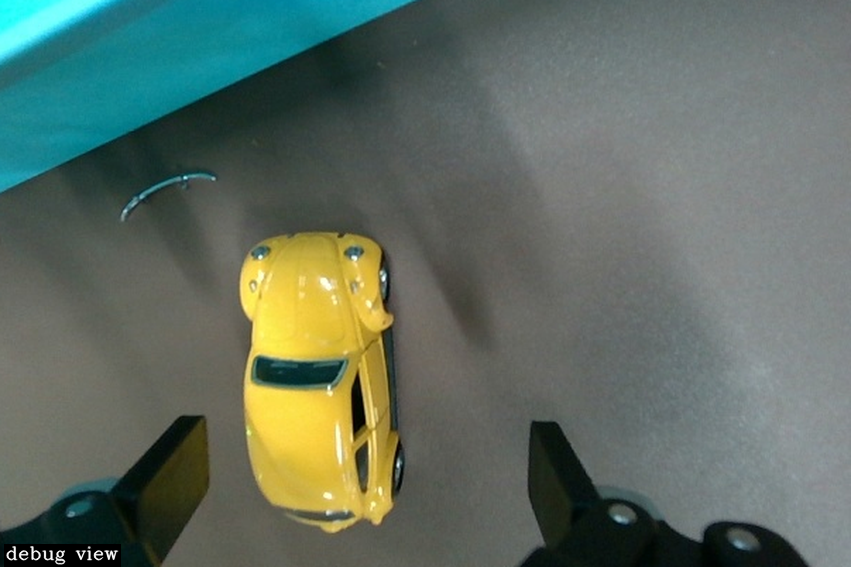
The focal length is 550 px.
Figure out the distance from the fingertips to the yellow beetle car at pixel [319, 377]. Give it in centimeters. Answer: 2.7cm.
